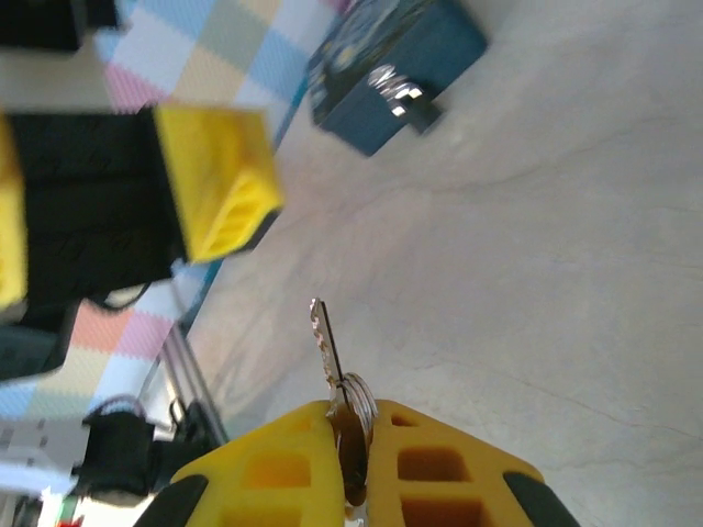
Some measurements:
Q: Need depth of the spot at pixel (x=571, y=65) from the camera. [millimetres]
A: 320 millimetres
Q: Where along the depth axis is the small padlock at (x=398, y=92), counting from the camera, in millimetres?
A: 405 millimetres
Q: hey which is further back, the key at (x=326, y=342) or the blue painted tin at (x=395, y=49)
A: The blue painted tin
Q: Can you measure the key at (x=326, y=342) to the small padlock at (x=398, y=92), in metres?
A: 0.369 metres
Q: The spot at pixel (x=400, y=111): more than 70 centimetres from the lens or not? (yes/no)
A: No
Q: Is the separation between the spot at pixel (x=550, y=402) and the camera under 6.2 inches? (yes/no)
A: No
